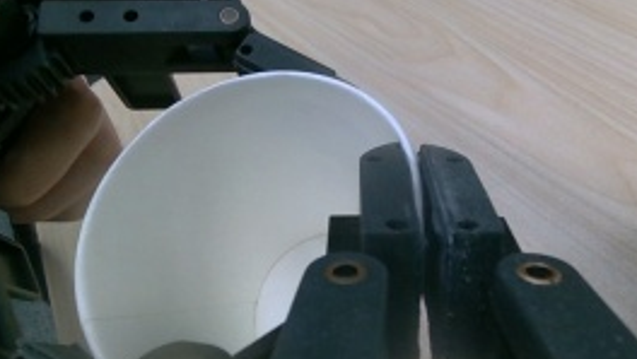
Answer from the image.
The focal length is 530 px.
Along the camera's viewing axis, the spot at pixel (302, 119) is four inches out.
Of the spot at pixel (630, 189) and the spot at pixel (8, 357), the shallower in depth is the spot at pixel (8, 357).
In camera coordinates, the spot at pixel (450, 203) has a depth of three inches.
